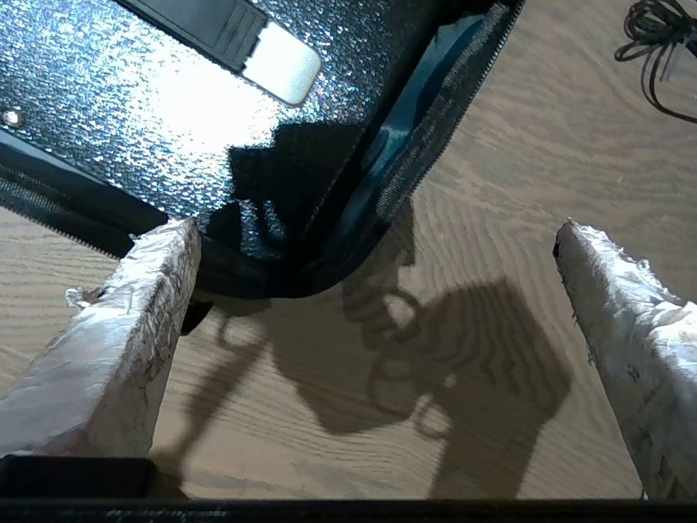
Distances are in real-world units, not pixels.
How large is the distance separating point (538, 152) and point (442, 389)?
22.5cm

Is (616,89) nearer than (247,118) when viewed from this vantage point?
No

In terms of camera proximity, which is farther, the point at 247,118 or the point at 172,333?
the point at 247,118

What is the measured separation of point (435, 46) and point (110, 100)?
0.14 metres

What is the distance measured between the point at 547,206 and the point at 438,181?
0.338 ft

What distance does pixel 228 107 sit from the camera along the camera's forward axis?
0.20 metres

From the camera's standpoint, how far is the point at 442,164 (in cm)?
38.2

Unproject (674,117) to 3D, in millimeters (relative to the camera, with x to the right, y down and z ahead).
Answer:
(284, -126, 408)

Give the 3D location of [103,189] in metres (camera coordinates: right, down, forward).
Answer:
(-0.107, -0.031, 0.201)

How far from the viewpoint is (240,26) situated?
0.618ft

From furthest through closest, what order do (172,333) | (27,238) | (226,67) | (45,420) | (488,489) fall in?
(488,489) > (27,238) > (226,67) > (172,333) > (45,420)

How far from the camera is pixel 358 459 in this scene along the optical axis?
430 millimetres

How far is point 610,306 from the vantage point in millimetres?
97

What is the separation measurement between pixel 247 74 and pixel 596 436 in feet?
1.57

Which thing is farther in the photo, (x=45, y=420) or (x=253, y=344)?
(x=253, y=344)

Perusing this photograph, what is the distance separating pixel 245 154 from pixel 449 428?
343 mm

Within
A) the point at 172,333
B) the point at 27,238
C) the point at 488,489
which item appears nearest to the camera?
the point at 172,333

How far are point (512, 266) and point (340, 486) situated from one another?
257 millimetres

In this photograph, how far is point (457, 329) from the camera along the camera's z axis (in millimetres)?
420

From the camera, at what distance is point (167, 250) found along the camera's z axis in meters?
0.10

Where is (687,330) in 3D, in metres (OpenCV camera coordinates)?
(0.061, 0.012, 0.084)

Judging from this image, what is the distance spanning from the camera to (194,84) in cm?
19.4

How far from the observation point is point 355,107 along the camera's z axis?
8.10 inches
